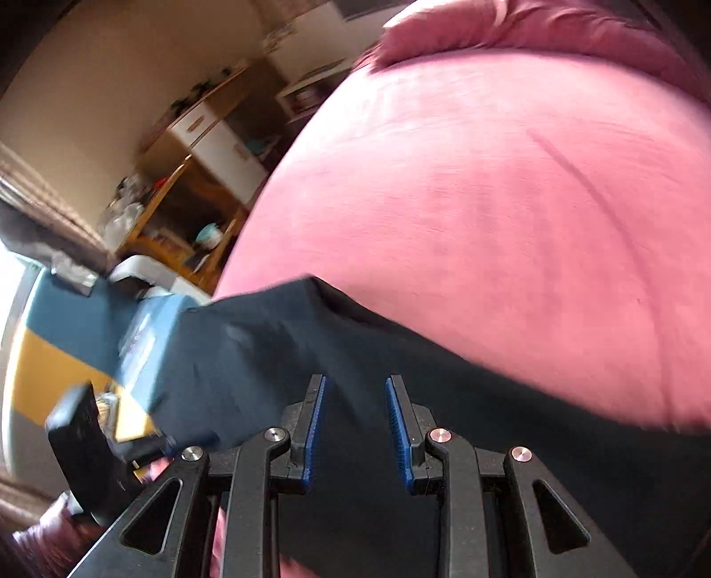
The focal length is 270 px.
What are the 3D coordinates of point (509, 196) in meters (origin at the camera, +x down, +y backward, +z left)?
(-0.107, -0.213, -0.149)

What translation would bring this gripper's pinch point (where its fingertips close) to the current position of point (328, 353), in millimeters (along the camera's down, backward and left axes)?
(-2, -82, 20)

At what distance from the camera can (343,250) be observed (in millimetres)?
271

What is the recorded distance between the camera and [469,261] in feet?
0.674

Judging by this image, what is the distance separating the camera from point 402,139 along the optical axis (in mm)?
327

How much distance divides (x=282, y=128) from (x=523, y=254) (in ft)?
6.399

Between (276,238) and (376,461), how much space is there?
29.0 centimetres

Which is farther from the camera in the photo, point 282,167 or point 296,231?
point 282,167

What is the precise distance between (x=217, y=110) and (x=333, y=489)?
5.561 ft

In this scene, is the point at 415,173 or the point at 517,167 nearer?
the point at 517,167

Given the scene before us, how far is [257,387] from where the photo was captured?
0.741 ft

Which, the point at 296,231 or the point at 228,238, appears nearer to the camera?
the point at 296,231

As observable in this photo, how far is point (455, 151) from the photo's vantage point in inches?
10.67

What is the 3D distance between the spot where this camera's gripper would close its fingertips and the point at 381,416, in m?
0.063

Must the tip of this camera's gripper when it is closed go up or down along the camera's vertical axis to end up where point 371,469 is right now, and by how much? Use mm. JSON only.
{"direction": "down", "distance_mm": 73}

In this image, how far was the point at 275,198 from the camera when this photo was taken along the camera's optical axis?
40.8cm

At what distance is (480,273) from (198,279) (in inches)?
45.60

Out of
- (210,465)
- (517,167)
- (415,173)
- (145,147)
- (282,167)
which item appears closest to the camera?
(210,465)

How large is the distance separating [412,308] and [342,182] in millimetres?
213

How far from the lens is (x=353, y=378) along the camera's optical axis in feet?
0.638

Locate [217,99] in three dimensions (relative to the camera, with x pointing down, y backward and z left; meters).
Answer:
(-1.166, -1.041, 0.751)

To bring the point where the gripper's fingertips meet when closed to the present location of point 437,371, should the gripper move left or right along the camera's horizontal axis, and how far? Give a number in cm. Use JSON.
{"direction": "right", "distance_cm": 5.5}

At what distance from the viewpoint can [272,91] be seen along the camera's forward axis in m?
1.331

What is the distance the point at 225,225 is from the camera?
1.240 meters

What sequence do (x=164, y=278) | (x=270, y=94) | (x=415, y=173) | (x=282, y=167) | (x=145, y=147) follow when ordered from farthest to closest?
(x=270, y=94) → (x=145, y=147) → (x=164, y=278) → (x=282, y=167) → (x=415, y=173)

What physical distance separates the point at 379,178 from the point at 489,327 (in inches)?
8.71

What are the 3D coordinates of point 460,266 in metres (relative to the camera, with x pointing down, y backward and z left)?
(-0.034, -0.207, -0.087)
